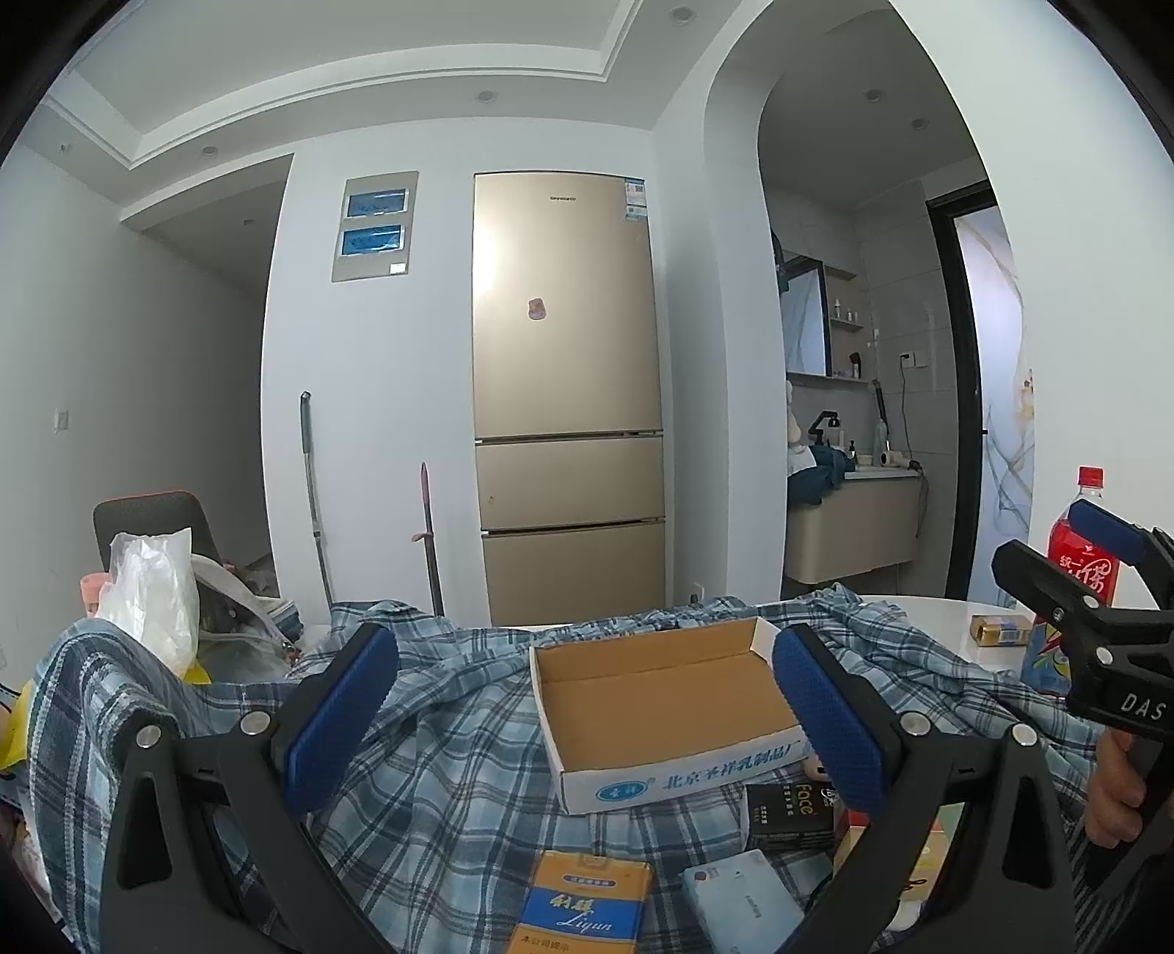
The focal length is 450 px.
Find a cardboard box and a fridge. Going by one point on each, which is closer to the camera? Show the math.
Cardboard box: pixel (650, 717), depth ≈ 33.9 cm
Fridge: pixel (564, 316), depth ≈ 116.5 cm
Depths: 33.9 < 116.5
Answer: cardboard box
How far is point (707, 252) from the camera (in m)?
1.376
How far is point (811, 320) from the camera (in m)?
1.935
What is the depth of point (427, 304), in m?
1.542
